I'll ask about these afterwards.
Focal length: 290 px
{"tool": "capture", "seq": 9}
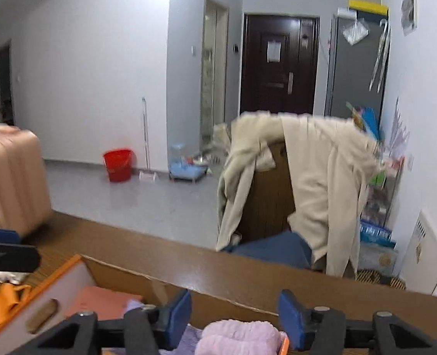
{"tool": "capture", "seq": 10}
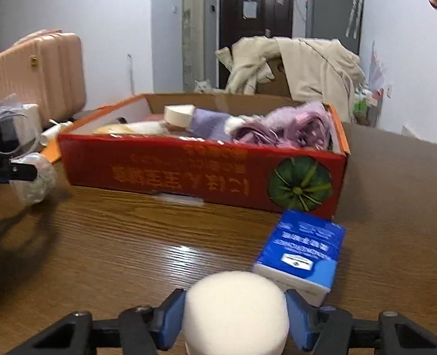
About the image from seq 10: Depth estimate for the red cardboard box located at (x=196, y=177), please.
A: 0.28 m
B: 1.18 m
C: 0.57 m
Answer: A
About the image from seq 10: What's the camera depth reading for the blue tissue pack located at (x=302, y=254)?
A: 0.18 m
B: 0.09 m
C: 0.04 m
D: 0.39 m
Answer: A
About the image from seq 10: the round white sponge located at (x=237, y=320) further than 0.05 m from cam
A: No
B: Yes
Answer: B
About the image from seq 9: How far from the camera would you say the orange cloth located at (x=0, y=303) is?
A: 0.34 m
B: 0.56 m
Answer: A
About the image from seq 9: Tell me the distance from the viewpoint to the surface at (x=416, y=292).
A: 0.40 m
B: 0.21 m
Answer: A
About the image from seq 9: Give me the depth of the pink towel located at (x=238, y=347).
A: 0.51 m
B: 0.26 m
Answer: B
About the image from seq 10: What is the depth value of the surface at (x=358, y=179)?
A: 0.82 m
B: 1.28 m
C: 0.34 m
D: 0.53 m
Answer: C
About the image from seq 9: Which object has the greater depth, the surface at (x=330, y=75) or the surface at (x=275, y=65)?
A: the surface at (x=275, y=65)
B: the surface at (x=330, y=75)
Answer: A
